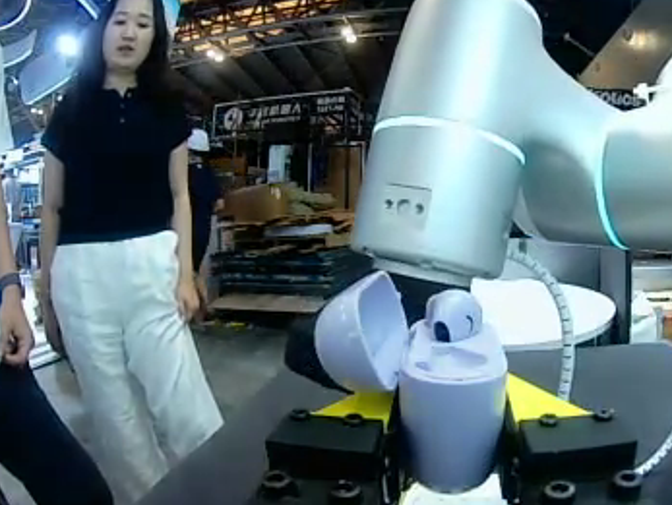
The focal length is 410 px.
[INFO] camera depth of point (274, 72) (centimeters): 647.6
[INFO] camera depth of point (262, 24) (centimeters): 554.1
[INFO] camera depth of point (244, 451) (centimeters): 39.8
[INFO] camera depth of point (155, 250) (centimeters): 81.6
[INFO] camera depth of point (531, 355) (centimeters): 62.0
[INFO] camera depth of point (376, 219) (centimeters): 22.6
